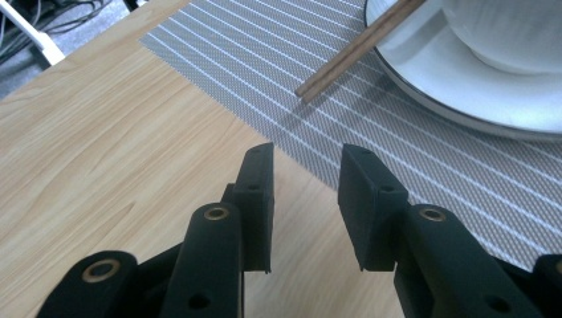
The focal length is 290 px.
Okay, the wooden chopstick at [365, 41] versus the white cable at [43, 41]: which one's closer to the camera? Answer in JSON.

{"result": "wooden chopstick"}

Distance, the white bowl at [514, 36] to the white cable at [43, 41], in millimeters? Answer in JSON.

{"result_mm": 1752}

